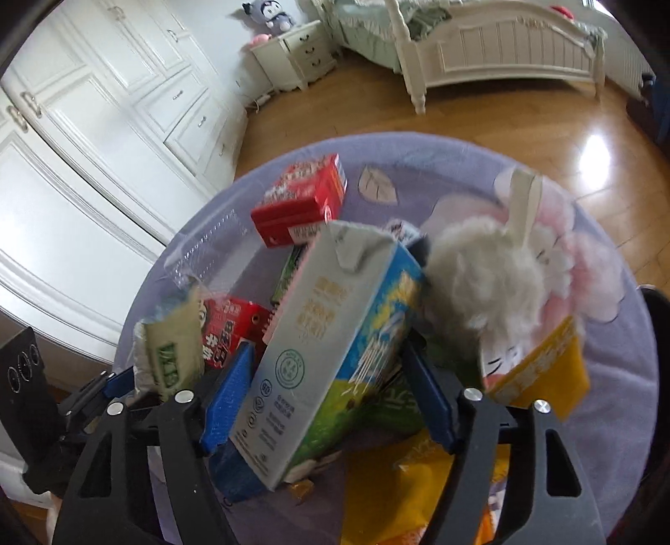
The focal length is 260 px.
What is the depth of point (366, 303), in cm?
8.3
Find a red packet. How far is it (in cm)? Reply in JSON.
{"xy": [229, 320], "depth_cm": 15.8}
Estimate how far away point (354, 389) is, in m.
0.091
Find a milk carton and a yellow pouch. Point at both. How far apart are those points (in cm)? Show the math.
Milk carton: at (343, 317), depth ≈ 8.7 cm
Yellow pouch: at (536, 377), depth ≈ 6.8 cm
Gap across the image ≈ 7.7 cm
Depth gap = 8.7 - 6.8 = 1.9 cm
Straight-line distance = sqrt(gap across the image^2 + depth gap^2) = sqrt(7.7^2 + 1.9^2) = 7.9 cm
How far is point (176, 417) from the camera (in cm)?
5.8
